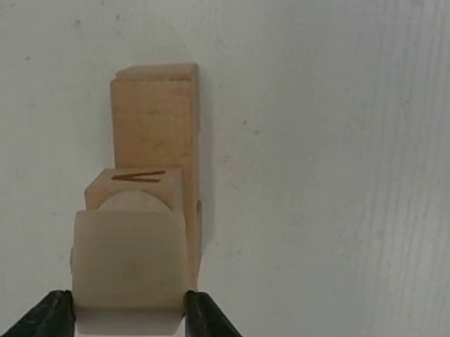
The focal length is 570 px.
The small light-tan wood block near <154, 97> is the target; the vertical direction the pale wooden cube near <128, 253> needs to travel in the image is up.
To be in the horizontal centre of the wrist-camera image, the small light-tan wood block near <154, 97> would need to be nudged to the right.
